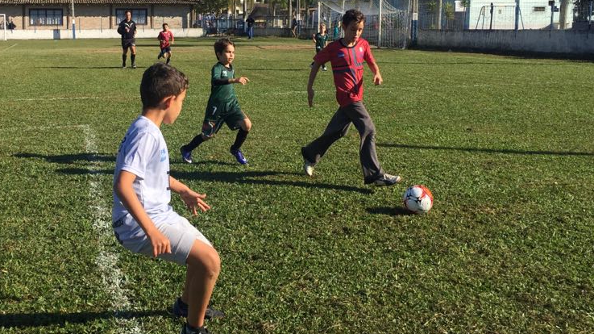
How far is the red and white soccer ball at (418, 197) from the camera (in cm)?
537.1
